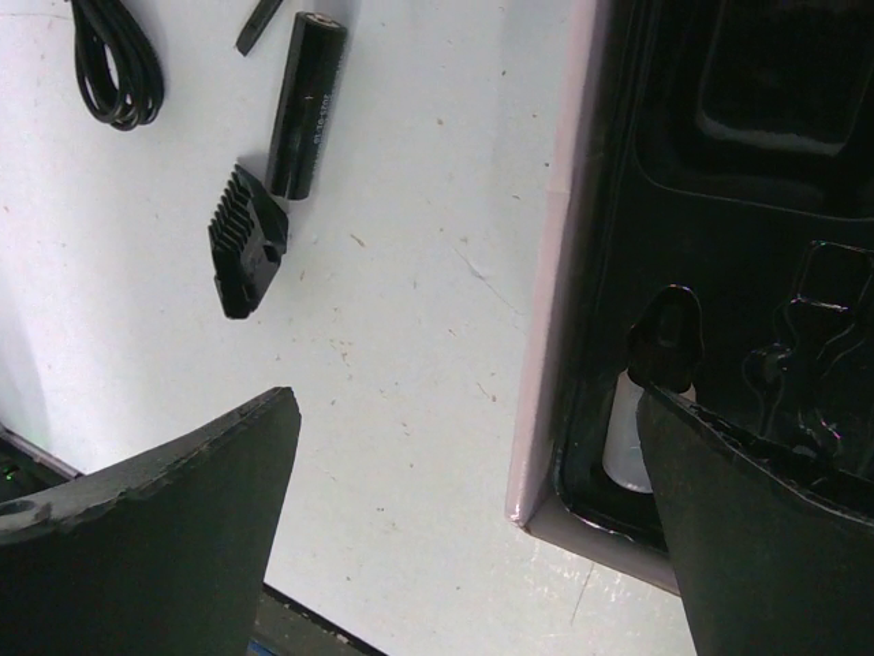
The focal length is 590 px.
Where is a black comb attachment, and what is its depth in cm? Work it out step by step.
Pixel: (250, 222)
Edge pixels: (221, 301), (266, 192)
Size in the image = sqrt((266 - 221)**2 + (301 - 192)**2) = 118 px
Physical size ~ 5.3 cm
Distance = focal length * physical size / size in the image = 590 * 5.3 / 118 = 26.5 cm
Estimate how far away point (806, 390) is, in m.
0.131
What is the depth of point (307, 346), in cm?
27.5
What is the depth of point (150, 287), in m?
0.314
